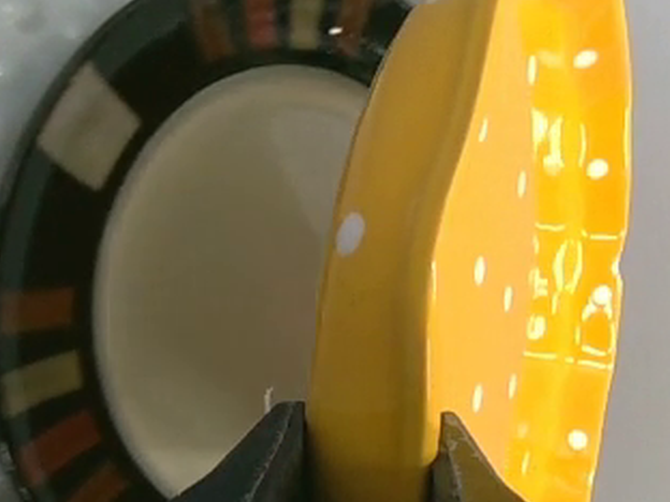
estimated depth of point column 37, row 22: 24.6 centimeters
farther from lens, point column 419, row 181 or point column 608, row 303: point column 608, row 303
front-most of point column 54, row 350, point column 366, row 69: point column 54, row 350
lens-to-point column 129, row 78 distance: 23.6 centimeters
